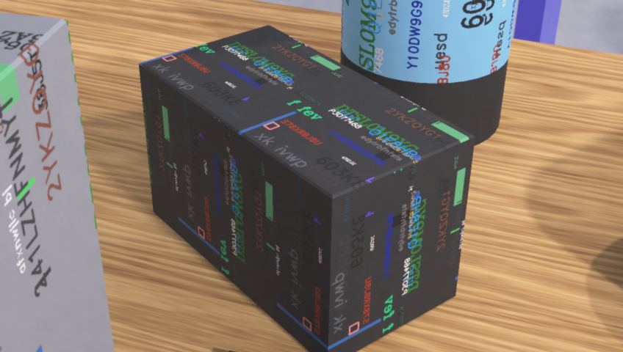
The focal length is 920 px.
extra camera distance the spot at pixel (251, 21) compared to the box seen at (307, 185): 12 inches
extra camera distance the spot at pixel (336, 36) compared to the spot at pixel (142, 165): 5 inches
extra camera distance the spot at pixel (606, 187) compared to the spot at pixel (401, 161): 5 inches
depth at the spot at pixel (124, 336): 14 inches
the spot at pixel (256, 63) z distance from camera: 15 inches
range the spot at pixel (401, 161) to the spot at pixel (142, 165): 7 inches
